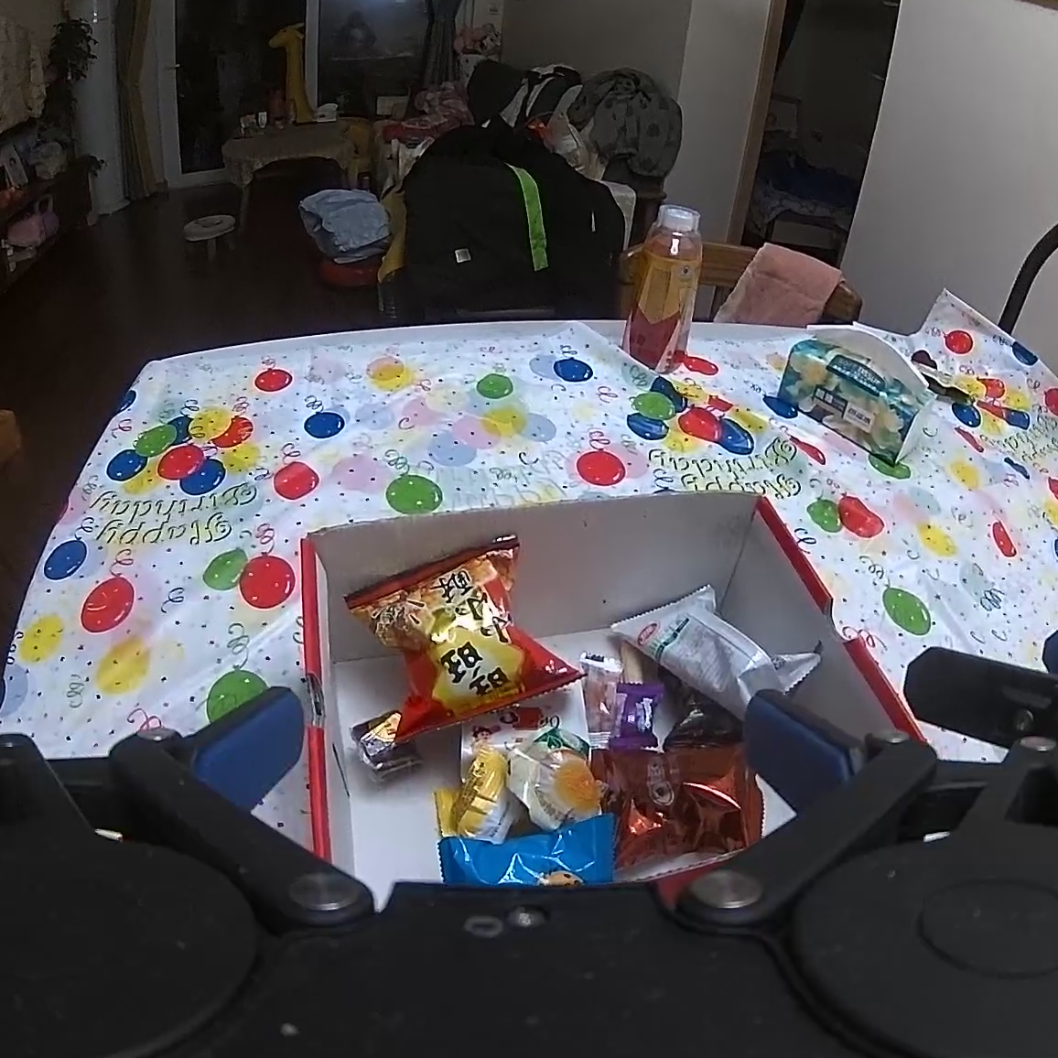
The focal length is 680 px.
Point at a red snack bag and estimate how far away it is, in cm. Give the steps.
Pixel: (448, 612)
Endpoints: (435, 561), (490, 711)
Size in pixels = sqrt((490 - 435)**2 + (711 - 561)**2) = 160 px
Actual size ~ 9.0 cm
Distance from the camera = focal length * actual size / size in pixels = 680 * 9.0 / 160 = 38.2 cm
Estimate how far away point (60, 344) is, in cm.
219.8
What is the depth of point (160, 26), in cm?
319.6
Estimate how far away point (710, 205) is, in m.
2.23
